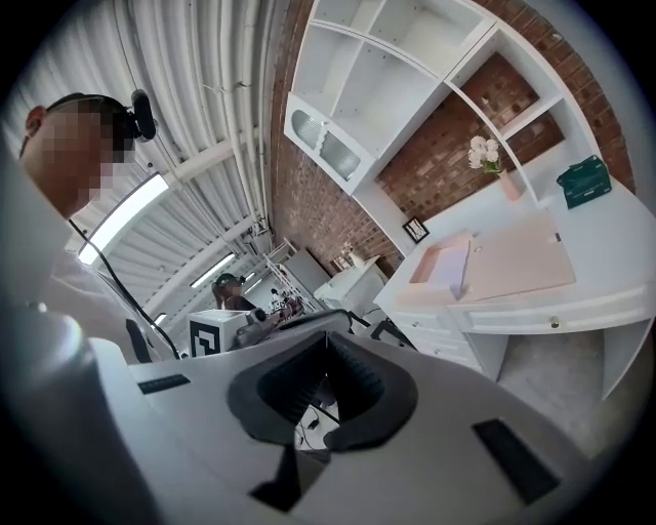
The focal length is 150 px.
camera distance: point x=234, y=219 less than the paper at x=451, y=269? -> No
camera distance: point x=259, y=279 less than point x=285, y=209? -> No
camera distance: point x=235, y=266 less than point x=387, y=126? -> No
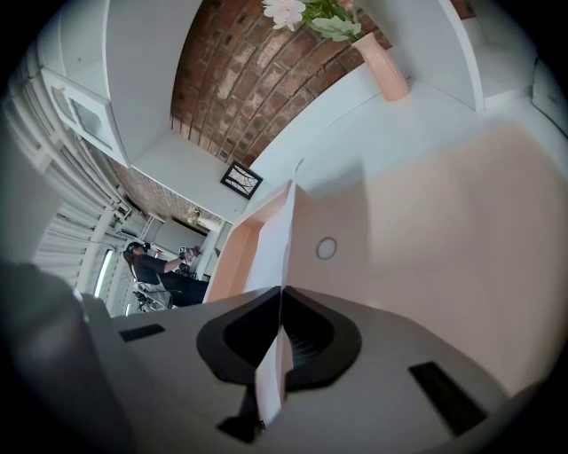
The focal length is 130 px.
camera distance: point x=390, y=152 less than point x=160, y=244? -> Yes
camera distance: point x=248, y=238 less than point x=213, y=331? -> No
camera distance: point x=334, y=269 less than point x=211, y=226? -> Yes
